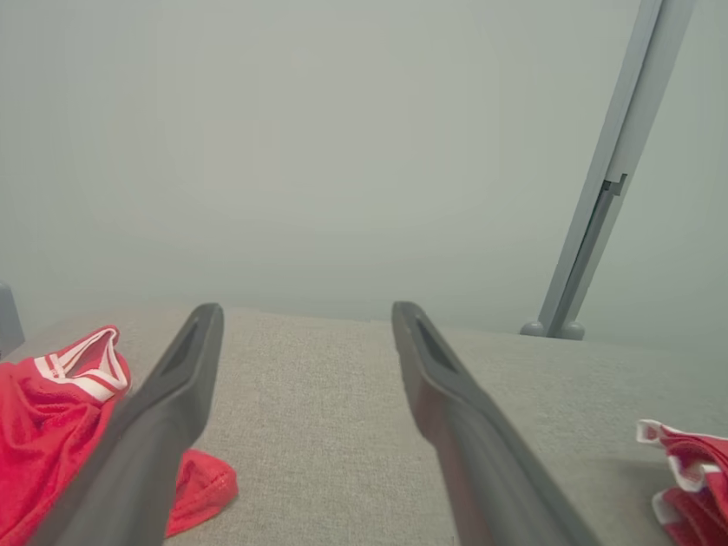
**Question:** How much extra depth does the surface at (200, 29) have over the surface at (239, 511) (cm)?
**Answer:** 32.6 cm.

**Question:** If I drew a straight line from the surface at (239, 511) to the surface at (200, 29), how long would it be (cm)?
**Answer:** 58.5 cm.

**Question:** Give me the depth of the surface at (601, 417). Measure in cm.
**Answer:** 34.6 cm.

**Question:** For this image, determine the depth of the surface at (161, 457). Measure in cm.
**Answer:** 6.5 cm.

